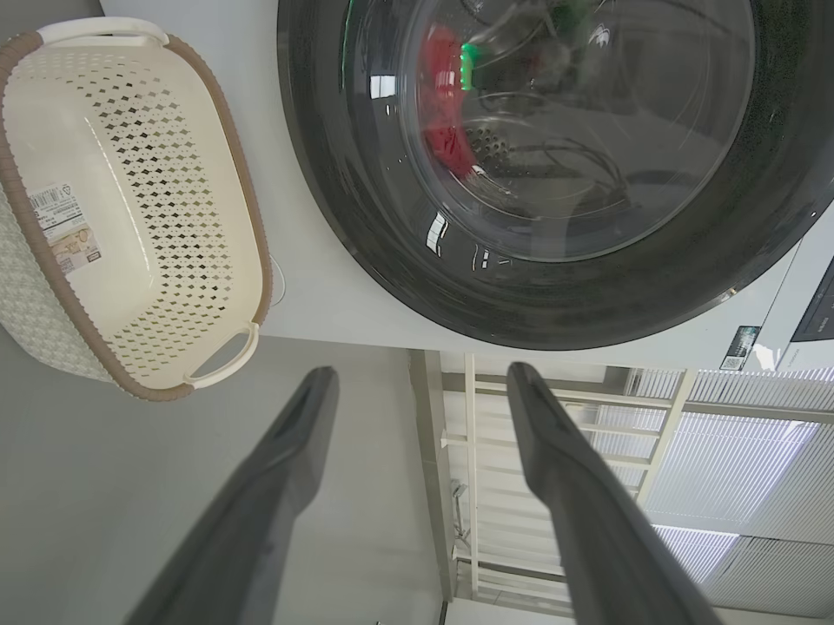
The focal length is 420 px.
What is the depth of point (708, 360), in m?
0.478
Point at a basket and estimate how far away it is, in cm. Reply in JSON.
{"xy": [70, 140], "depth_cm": 38.7}
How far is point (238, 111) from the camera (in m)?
0.417
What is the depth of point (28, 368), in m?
0.358
